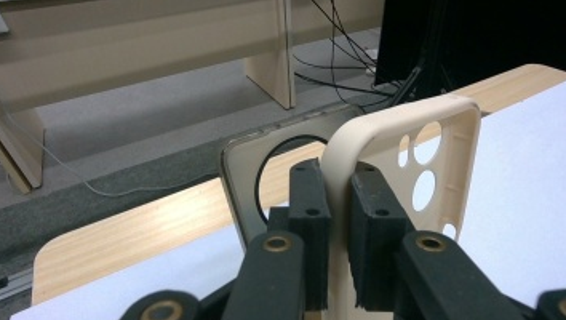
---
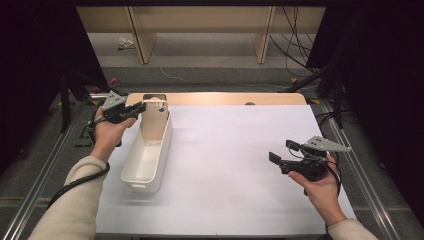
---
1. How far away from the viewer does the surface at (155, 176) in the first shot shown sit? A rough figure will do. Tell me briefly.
It's about 1.5m away.
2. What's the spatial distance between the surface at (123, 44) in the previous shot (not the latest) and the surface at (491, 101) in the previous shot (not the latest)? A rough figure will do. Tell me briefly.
It's about 1.3m.
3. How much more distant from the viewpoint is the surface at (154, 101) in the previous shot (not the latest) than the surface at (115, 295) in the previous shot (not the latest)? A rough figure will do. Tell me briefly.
About 1.8m.
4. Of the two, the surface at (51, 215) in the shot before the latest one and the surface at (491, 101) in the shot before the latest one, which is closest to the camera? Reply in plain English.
The surface at (491, 101) in the shot before the latest one, by the look of it.
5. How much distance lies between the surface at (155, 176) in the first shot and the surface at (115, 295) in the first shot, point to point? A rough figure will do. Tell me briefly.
I get 1.3m.
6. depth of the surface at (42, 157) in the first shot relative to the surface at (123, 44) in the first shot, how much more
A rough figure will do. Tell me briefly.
About 0.3m.
